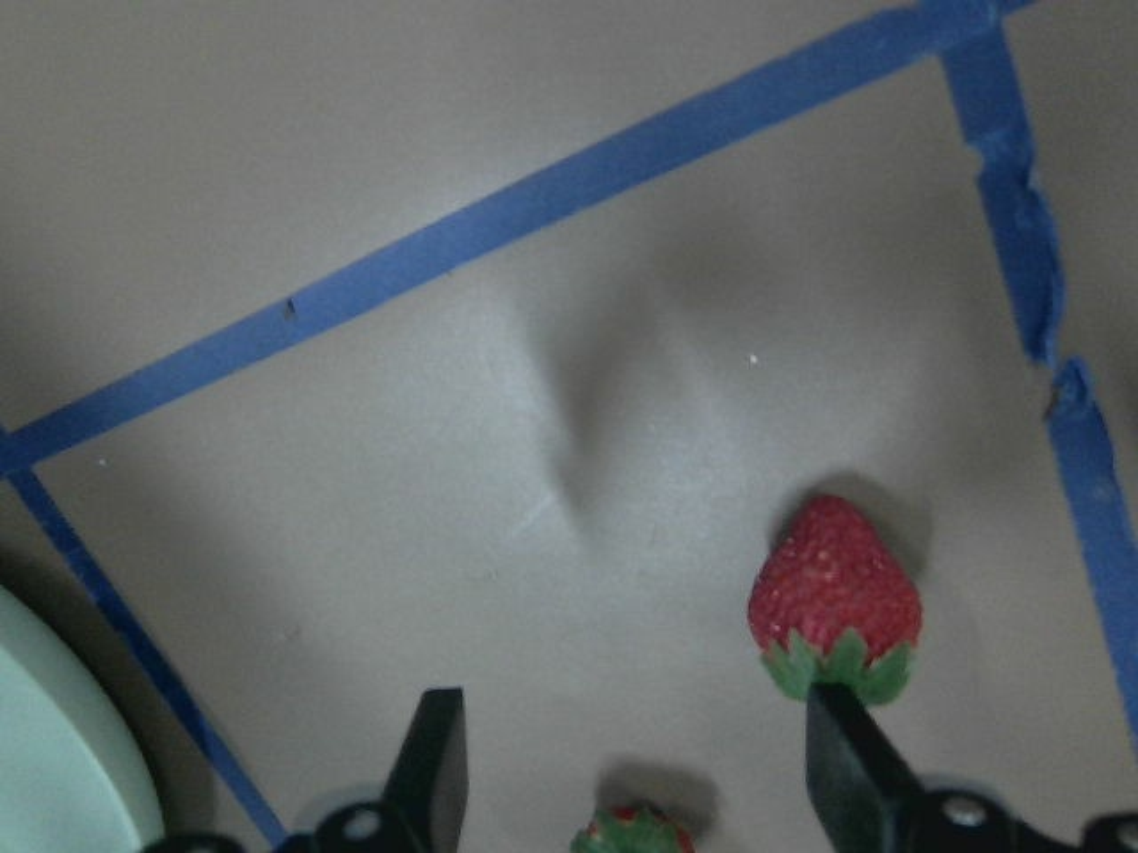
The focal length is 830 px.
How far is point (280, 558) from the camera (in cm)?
20.7
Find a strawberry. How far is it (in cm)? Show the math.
Position in the image: (836, 605)
Edge pixels: (830, 680), (843, 499)
Span in the image = √((843 − 830)² + (680 − 499)²) = 181 px
Actual span ≈ 3.6 cm
Depth = focal length × actual span / span in the image = 830 × 3.6 / 181 = 16.5 cm
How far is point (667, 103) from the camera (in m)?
0.145
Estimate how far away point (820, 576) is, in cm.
15.4
